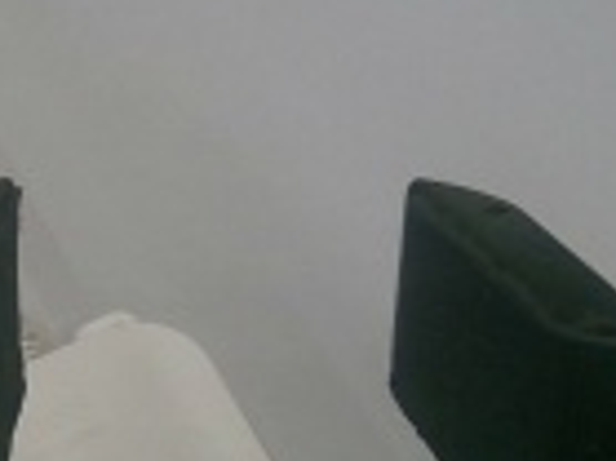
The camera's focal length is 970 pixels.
Query: distance camera pixel (73, 418)
Roughly is fine.
Result: Approx. 18 cm
Query: distance camera pixel (511, 237)
Roughly is fine.
Result: Approx. 9 cm
Query: distance camera pixel (330, 232)
Roughly is fine.
Result: Approx. 26 cm
Query: distance camera pixel (55, 361)
Roughly is fine.
Result: Approx. 19 cm
